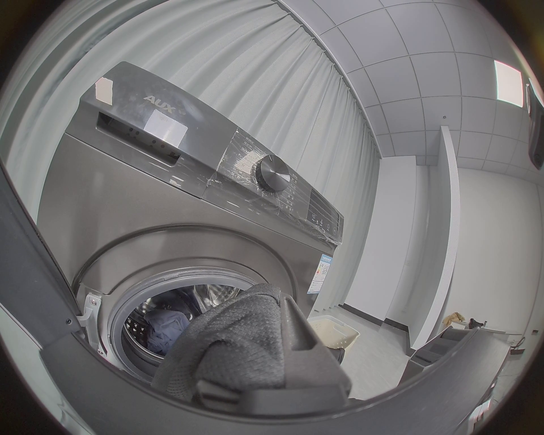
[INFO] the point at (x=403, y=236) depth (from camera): 70.9 inches
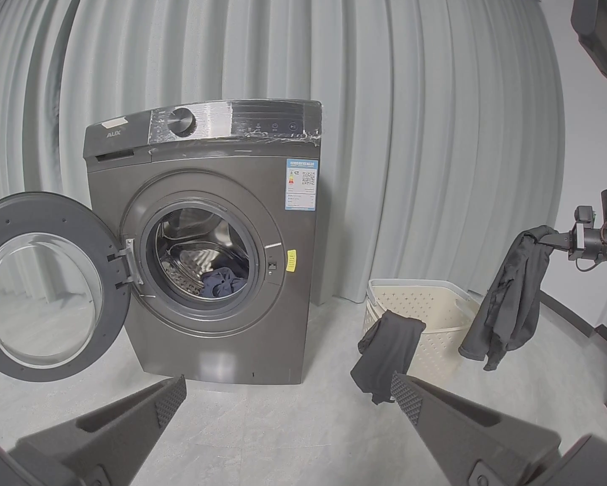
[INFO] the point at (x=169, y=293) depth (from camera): 21.3 inches
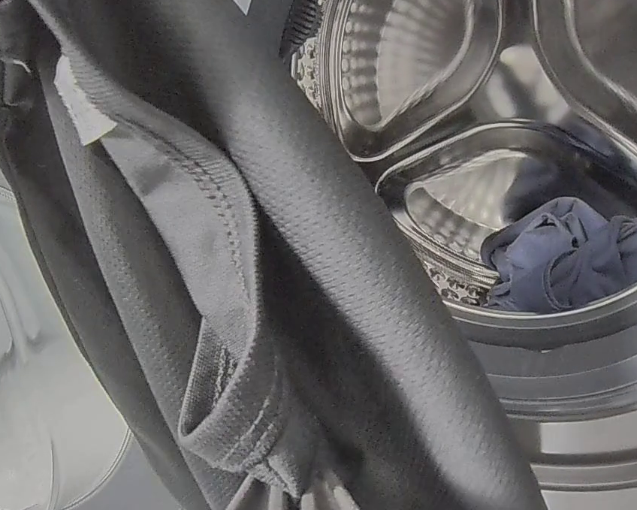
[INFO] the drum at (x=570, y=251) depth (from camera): 11.4 inches
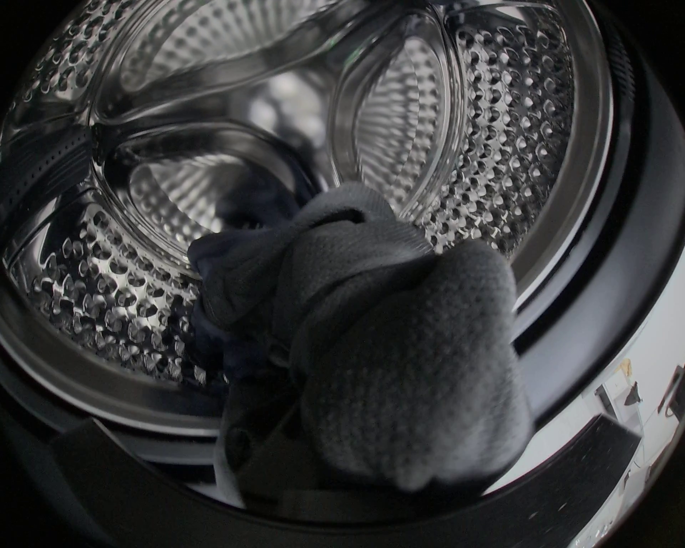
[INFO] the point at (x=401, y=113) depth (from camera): 7.9 inches
